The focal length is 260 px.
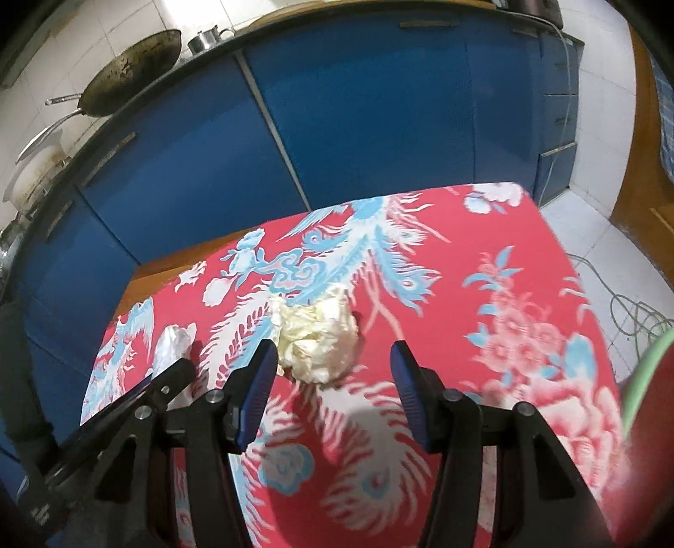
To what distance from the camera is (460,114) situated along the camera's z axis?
468 mm

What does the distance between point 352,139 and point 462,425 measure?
0.499m

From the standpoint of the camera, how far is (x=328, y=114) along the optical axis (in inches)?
15.76

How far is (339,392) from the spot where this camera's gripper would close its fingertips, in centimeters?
3.5

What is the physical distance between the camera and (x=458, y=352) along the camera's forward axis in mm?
137

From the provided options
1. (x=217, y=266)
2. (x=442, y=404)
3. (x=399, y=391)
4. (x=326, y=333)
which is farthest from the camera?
(x=217, y=266)

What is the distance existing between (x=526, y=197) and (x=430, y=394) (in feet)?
0.733

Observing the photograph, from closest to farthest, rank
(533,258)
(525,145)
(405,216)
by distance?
(533,258), (405,216), (525,145)

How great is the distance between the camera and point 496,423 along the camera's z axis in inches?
2.57

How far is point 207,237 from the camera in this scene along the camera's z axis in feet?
1.564

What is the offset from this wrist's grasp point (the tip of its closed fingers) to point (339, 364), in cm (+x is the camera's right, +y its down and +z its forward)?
(0.2, 1.0, 0.7)

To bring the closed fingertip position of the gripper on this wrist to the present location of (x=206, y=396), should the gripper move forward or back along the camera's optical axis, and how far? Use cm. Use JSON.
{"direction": "back", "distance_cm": 5.5}

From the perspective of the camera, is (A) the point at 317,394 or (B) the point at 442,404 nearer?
(B) the point at 442,404

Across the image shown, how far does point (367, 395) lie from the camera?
13.9 centimetres

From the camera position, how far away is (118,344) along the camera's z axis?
0.252m

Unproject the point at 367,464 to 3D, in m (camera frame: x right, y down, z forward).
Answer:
(0.018, 0.100, 0.113)

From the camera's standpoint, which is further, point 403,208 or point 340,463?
point 403,208

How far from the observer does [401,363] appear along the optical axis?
103 mm

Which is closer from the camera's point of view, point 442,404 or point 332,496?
point 442,404

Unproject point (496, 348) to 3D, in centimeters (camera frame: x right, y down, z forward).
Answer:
(9.7, 4.1, 12.9)

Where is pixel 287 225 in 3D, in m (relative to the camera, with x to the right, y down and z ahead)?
(-0.050, -0.058, 0.269)

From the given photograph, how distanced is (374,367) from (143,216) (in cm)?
49.1

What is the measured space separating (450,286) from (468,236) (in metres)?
0.052

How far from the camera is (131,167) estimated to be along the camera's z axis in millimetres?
319

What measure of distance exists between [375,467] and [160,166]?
0.502 m

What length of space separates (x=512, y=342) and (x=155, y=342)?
1.053ft

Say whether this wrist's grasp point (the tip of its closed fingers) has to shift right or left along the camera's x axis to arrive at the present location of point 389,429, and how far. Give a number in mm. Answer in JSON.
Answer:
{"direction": "right", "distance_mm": 29}
